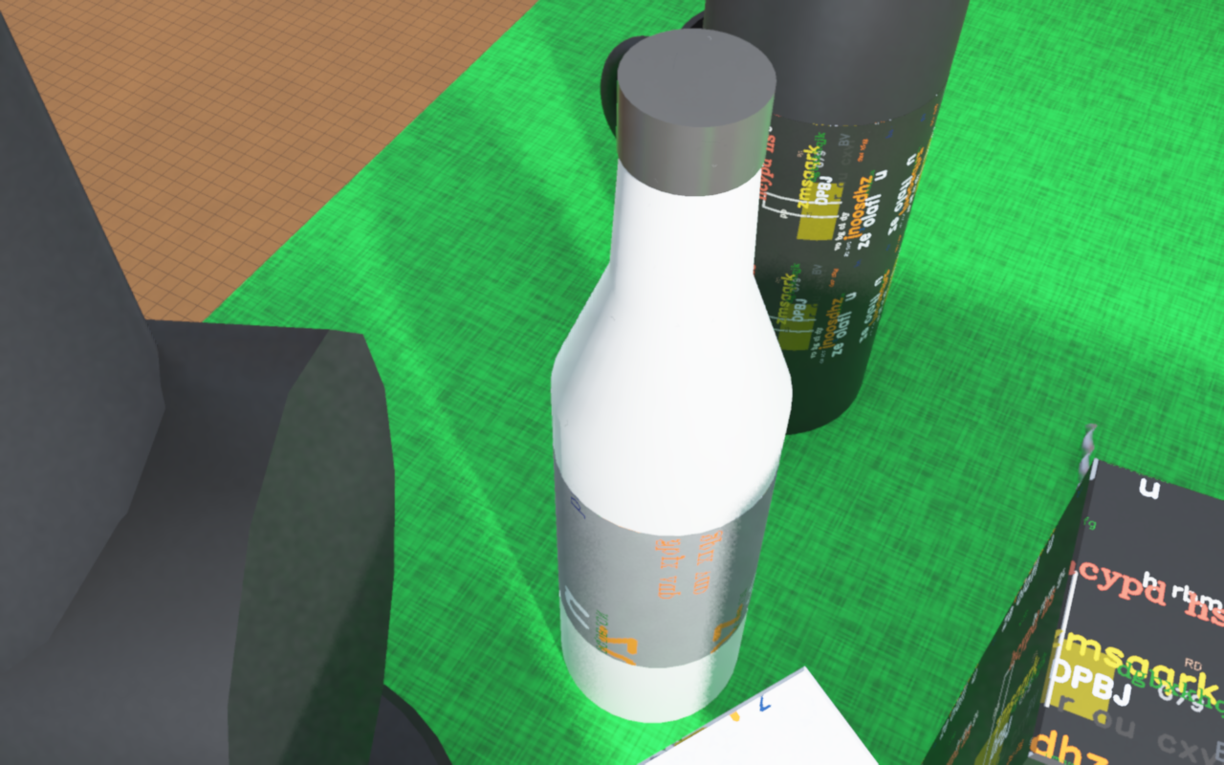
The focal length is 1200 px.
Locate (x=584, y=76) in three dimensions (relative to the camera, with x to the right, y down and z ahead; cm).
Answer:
(-1.4, -15.2, 59.8)

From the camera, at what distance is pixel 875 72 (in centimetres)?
33.0

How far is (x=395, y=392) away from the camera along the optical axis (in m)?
0.472

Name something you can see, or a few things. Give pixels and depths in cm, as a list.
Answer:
- bottle (670, 390): 26.7 cm

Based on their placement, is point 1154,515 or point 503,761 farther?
point 503,761

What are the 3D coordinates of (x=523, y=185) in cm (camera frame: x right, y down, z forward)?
(-4.0, -9.0, 54.8)

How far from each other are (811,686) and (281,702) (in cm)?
7.8

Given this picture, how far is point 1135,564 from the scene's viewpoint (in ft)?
0.674

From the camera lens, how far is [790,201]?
1.209 feet

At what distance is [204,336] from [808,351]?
10.58 inches

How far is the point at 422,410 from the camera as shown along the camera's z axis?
0.466 metres

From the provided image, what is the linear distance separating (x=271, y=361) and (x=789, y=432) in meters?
0.304

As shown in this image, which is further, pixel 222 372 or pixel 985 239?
pixel 985 239

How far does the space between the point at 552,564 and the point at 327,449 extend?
23.6 centimetres

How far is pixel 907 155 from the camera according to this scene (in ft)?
1.193

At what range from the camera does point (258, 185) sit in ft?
5.508

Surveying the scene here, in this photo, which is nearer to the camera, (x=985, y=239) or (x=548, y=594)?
(x=548, y=594)

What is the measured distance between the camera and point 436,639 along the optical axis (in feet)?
1.332
